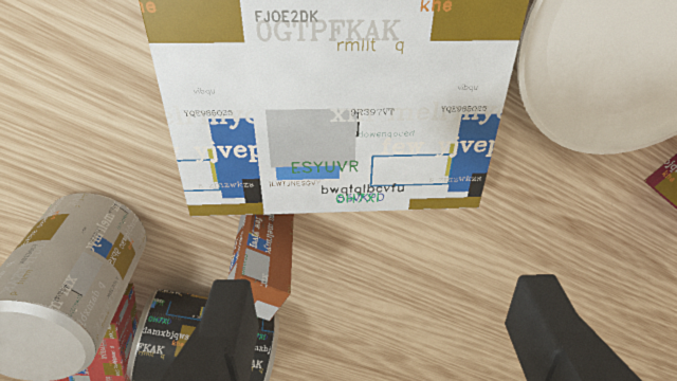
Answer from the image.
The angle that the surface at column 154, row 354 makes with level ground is 33°.
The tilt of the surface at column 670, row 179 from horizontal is 90°.
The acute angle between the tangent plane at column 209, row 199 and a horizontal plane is 0°.
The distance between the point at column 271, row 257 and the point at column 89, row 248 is 11.9 centimetres.
